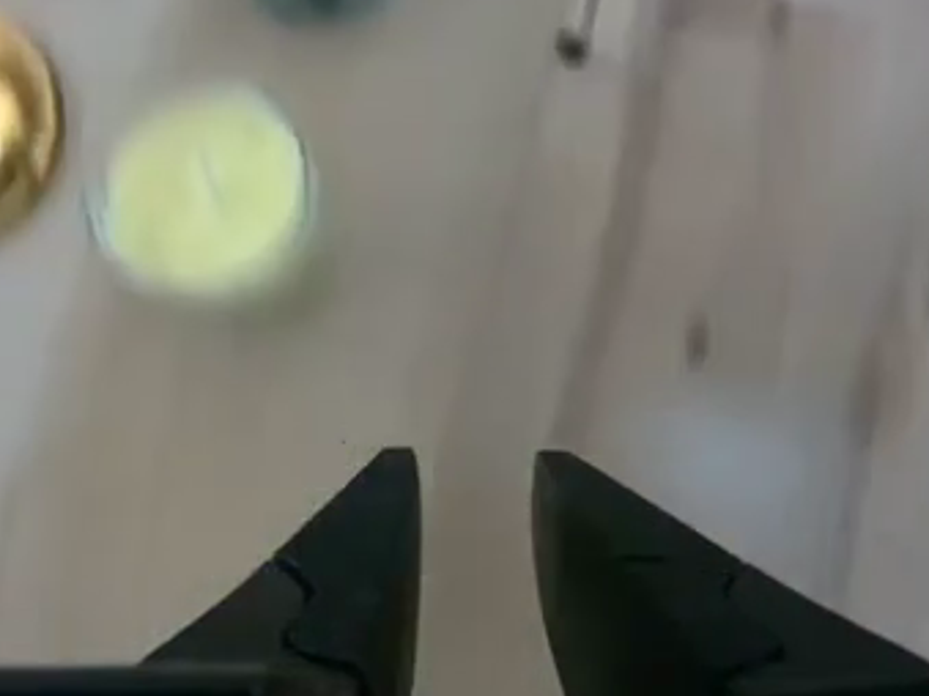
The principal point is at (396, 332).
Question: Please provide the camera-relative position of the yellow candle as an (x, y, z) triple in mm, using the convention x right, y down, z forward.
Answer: (-43, -33, 201)

